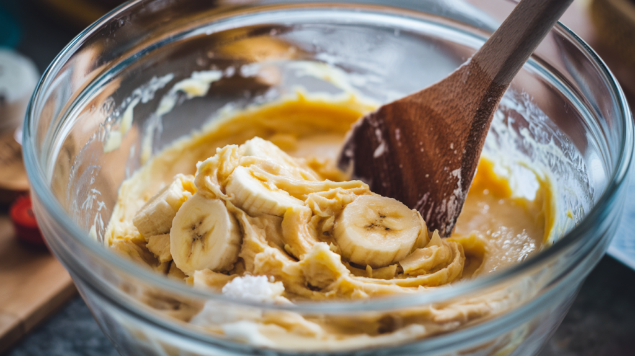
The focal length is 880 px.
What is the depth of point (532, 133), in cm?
35.9
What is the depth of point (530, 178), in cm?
36.4
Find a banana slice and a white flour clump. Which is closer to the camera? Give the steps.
Banana slice: at (376, 231), depth ≈ 31.5 cm
White flour clump: at (255, 289), depth ≈ 27.5 cm
Depths: 27.5 < 31.5
Closer: white flour clump
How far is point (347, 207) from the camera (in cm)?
32.2
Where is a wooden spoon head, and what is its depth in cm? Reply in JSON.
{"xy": [426, 146], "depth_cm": 34.8}
